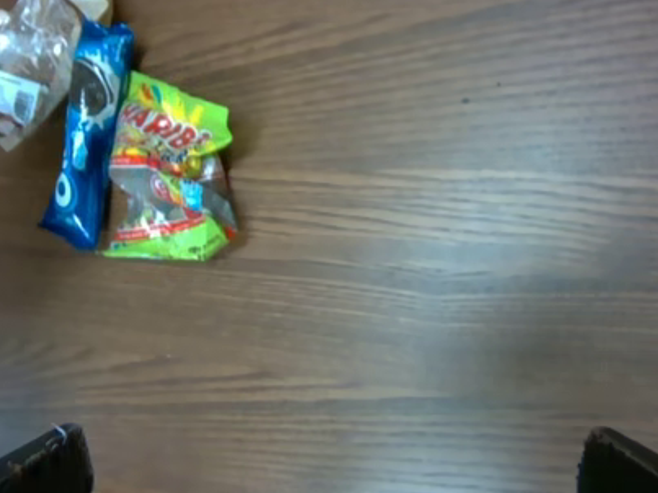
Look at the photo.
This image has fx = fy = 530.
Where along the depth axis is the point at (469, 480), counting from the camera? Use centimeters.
Close to 38.0 centimeters.
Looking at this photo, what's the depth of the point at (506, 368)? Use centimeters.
Around 37.4 centimeters.
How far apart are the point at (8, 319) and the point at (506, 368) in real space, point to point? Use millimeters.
Around 470 millimeters.
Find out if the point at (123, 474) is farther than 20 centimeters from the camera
Yes
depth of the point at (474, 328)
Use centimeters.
Somewhere near 38.1 centimeters.
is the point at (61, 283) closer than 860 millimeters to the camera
Yes
